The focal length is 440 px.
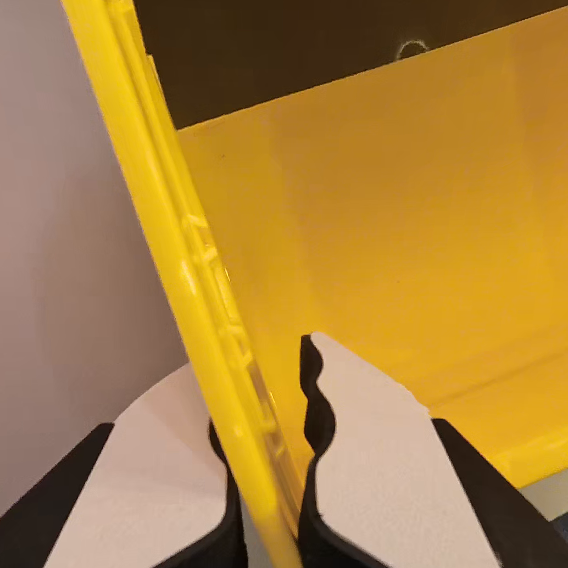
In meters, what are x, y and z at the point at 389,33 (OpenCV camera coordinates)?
(0.034, -0.077, 0.166)

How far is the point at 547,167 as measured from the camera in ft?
0.659

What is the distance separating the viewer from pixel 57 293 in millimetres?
230

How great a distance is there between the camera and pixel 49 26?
29.0cm

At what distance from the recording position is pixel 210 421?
3.48 inches

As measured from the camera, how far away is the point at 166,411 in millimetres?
91

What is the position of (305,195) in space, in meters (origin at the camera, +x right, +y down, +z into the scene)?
(0.008, -0.030, 0.179)

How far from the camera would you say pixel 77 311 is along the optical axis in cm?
22.9

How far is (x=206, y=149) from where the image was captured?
0.172m

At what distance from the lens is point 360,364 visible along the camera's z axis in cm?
11.0

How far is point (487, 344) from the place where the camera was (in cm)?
19.4
